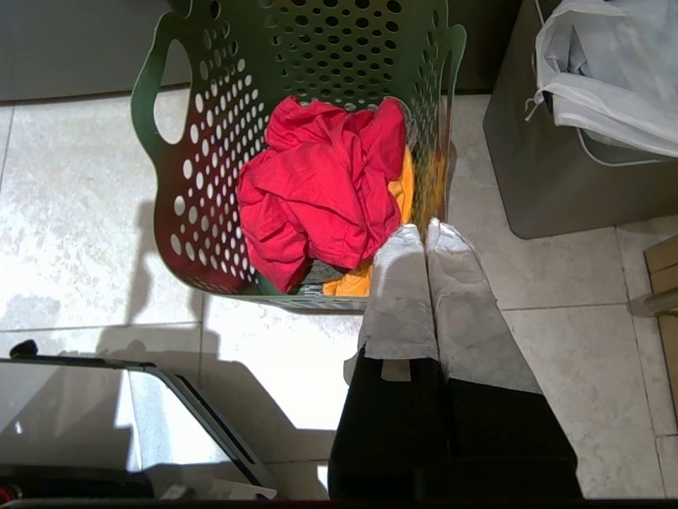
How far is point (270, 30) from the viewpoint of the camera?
1.995 ft

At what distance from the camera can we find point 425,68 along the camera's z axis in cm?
57.6

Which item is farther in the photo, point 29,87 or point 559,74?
point 29,87

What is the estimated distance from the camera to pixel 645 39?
40.8 centimetres

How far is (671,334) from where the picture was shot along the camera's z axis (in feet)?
2.078

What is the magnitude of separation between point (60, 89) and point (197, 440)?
64.9 cm

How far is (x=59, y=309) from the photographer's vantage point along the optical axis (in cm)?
73.6

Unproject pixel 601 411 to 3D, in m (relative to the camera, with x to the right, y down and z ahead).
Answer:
(0.392, 0.235, 0.640)

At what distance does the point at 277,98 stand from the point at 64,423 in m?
0.504

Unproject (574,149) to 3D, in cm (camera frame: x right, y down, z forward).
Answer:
(24.5, -11.0, 45.1)

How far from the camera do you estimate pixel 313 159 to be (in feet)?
1.792

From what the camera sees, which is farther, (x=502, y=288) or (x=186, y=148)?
(x=502, y=288)

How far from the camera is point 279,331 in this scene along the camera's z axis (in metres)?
0.704

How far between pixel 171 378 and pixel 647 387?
66.2 centimetres

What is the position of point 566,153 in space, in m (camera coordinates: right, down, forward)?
(0.247, -0.110, 0.471)

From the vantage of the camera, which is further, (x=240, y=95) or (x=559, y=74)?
(x=240, y=95)

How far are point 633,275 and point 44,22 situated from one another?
3.074ft

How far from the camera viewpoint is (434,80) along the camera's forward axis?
1.667ft

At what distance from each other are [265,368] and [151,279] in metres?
0.228

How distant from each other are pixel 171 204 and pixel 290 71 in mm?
322

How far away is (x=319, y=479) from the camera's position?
64.5cm
